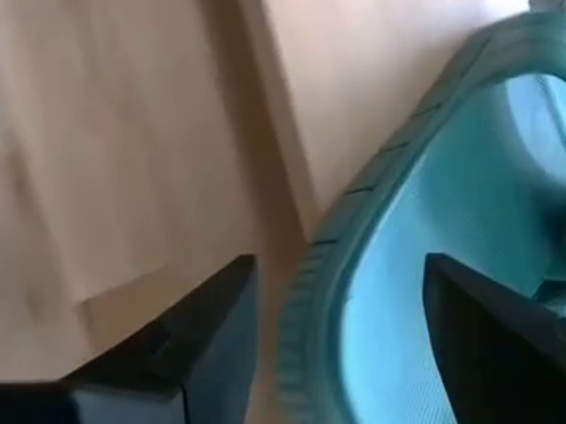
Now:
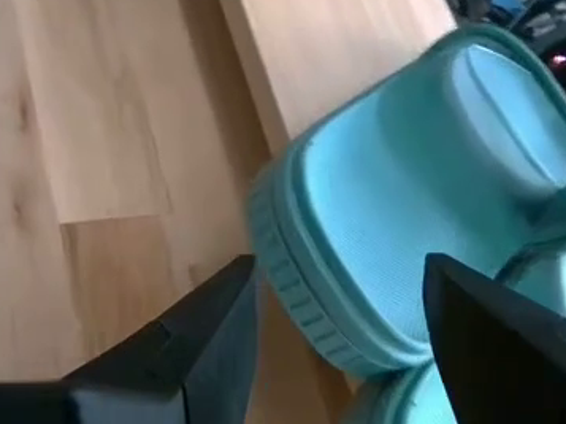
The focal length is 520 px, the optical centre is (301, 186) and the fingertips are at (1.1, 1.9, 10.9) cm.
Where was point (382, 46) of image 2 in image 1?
[434, 36]
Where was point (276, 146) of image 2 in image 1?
[308, 223]
